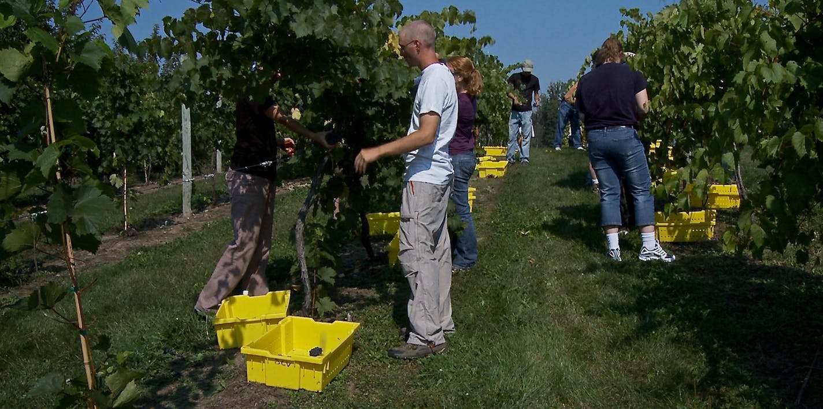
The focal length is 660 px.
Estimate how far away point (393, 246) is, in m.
5.254
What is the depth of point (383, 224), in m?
6.375
